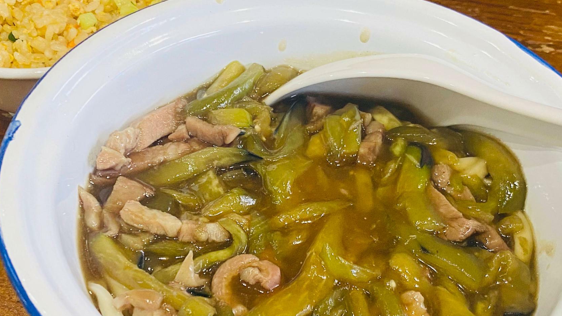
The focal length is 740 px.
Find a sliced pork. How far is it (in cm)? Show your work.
Location: (161, 154)
Endpoints: (120, 169), (206, 142)
Size in the image = √((206 − 120)² + (169 − 142)²) = 90 px
True size ≈ 3.7 cm
Distance from the camera = focal length × true size / size in the image = 740 × 3.7 / 90 = 30.4 cm
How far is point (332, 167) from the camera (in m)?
0.306
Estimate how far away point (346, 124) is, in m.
0.308
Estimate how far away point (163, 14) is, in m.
0.307
